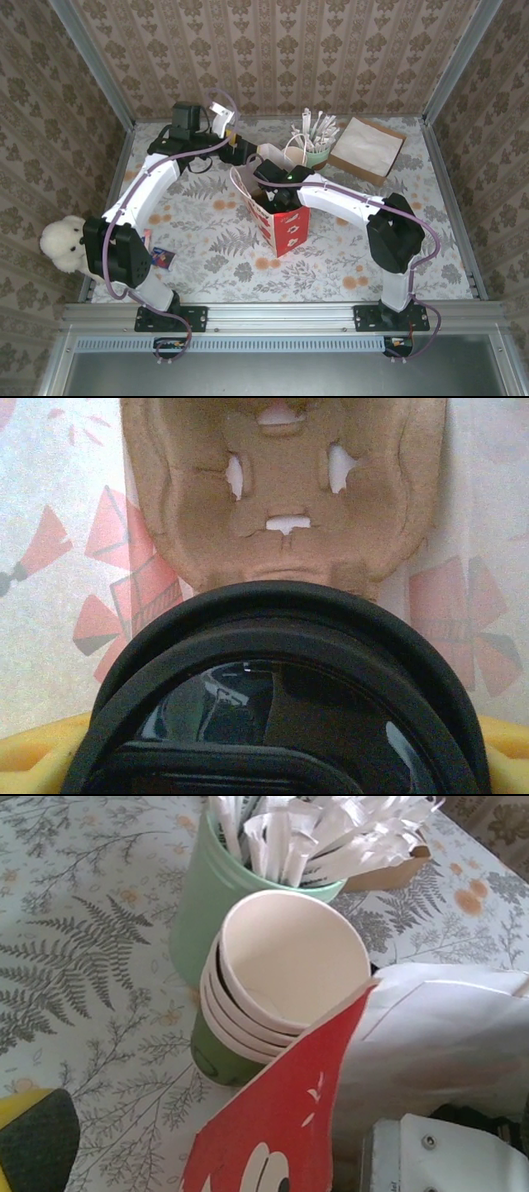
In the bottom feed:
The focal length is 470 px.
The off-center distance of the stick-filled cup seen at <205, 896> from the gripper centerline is 0.061 m left.
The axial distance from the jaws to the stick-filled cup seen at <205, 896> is 0.225 m.
